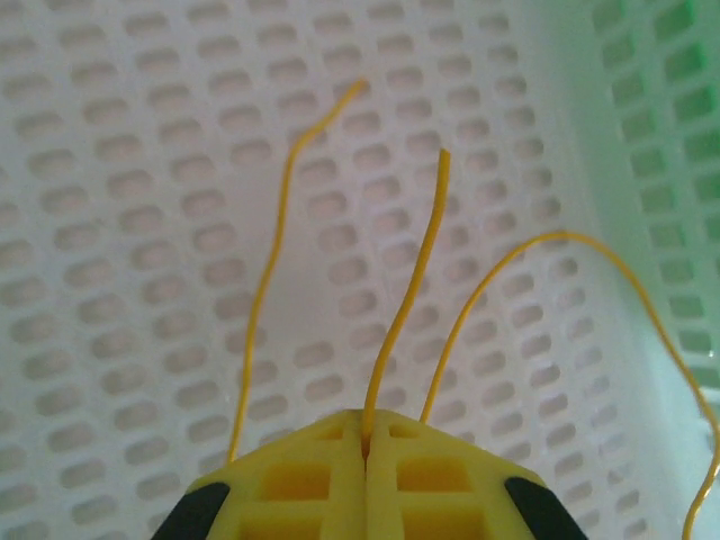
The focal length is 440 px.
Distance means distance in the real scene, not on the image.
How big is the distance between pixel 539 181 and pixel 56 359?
138 millimetres

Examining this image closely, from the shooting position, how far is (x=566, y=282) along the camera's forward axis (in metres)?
0.132

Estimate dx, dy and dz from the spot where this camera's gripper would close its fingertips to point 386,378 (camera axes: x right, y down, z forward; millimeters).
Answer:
(6, -5, 29)

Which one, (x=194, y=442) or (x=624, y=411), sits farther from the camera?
(x=624, y=411)

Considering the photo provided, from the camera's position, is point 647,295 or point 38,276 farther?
point 647,295

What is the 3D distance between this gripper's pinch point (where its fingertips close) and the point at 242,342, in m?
0.042

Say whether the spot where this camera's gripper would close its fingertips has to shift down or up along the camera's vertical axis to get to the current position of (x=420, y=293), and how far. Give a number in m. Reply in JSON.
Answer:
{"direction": "up", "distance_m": 0.028}

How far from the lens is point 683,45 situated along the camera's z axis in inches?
4.15

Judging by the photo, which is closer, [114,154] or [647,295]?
[114,154]

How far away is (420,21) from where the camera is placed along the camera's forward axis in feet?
0.406

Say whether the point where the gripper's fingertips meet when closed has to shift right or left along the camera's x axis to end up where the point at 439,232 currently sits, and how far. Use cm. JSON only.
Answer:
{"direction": "right", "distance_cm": 2.1}

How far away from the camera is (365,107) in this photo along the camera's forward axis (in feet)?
0.397

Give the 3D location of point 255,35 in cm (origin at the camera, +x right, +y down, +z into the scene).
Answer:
(-2.8, -6.2, 11.6)

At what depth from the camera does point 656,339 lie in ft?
0.429

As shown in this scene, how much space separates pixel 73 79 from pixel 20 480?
99 mm

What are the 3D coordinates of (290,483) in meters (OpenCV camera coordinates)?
(-0.012, 0.036, 0.074)

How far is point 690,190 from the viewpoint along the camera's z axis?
4.45 inches

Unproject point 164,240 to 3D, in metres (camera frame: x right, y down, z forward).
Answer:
(-0.050, -0.007, 0.112)

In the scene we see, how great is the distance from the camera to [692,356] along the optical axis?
125 mm

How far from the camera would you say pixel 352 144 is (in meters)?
0.120

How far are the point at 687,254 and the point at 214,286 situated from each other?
4.98 inches

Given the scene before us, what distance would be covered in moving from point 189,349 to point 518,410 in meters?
0.094

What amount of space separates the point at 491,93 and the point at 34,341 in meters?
0.137

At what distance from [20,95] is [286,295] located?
80 millimetres

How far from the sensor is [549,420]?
132mm
